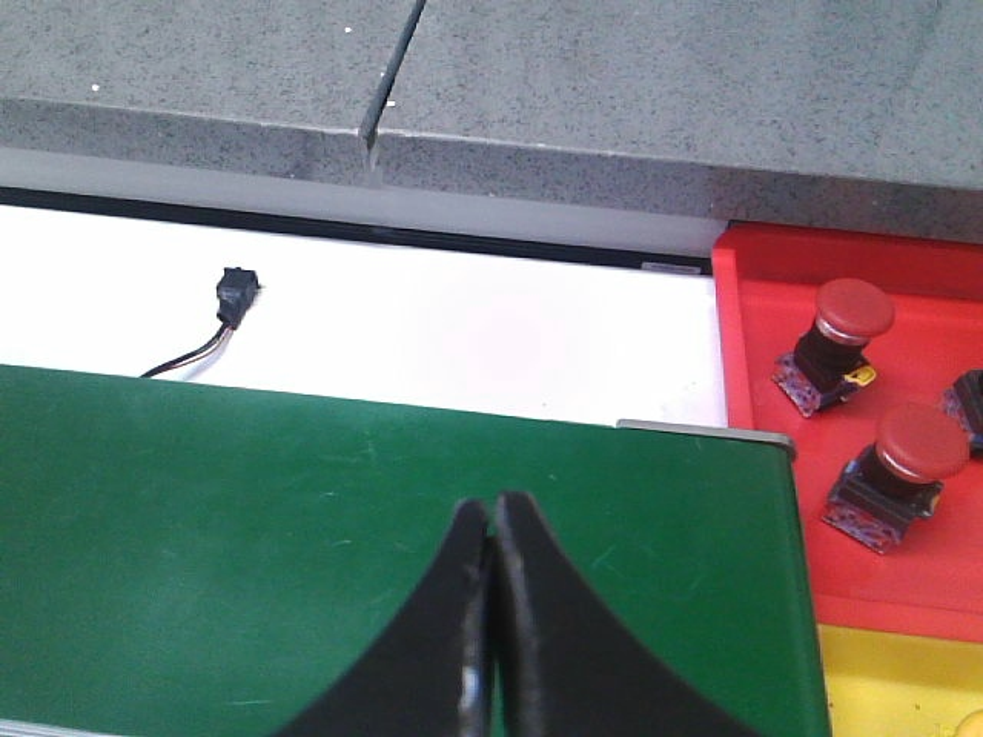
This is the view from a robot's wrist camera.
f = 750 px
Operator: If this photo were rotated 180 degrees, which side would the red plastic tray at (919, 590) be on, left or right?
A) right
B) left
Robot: B
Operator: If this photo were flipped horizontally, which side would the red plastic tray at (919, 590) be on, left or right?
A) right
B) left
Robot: B
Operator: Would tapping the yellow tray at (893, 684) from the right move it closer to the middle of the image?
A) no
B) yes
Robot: B
